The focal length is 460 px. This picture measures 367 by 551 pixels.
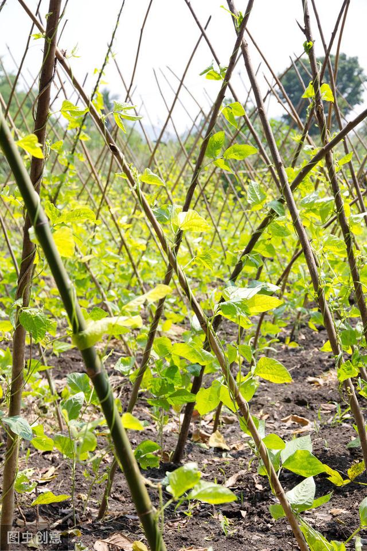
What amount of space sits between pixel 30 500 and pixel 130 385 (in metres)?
0.95

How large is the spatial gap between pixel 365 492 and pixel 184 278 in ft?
3.17

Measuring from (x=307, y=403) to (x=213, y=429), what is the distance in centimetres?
50

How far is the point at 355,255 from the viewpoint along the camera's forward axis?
1419 millimetres

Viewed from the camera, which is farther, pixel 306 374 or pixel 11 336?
pixel 306 374

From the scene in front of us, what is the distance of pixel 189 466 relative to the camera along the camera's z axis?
0.63 metres

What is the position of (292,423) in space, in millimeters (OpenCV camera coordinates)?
(472, 638, 1999)

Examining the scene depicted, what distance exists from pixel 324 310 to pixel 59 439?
2.47 ft

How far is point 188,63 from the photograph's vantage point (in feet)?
9.18

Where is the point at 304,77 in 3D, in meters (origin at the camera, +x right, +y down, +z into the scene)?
(6.36, -10.40, 24.36)

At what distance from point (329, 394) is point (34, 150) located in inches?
78.4

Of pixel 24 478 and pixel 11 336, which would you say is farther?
pixel 11 336

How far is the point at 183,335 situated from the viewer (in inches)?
57.6

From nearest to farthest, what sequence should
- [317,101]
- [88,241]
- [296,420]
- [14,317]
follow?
[14,317] < [317,101] < [296,420] < [88,241]

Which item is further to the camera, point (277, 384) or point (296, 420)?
point (277, 384)

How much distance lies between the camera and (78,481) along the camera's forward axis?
1.54m

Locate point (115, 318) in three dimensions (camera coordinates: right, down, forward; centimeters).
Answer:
(-9, 6, 64)

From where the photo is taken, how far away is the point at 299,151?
57.2 inches

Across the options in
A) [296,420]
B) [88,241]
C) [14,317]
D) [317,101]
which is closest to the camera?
[14,317]

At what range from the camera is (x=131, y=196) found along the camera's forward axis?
7746 millimetres

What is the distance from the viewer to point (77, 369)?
271 centimetres

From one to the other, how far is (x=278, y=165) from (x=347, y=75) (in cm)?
3905

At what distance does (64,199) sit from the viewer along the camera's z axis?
2785mm
